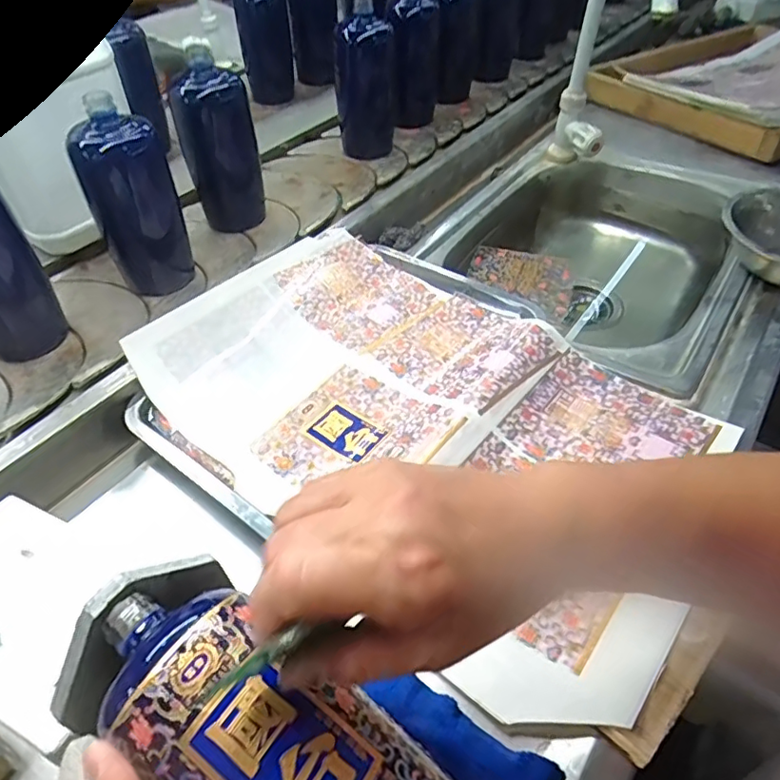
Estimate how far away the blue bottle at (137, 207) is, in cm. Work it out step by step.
Opposite edges: (93, 91), (174, 293)
Physical size ≈ 21.7 cm
Apparent size = √((174 - 93)² + (293 - 91)²) = 218 px
Focal length ≈ 560 px
Distance = focal length · physical size / apparent size = 560 · 21.7 / 218 = 55.7 cm
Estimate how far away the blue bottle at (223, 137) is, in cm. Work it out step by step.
Opposite edges: (194, 42), (241, 232)
Physical size ≈ 22.4 cm
Apparent size = √((241 - 194)² + (232 - 42)²) = 196 px
Distance = focal length · physical size / apparent size = 560 · 22.4 / 196 = 64.0 cm
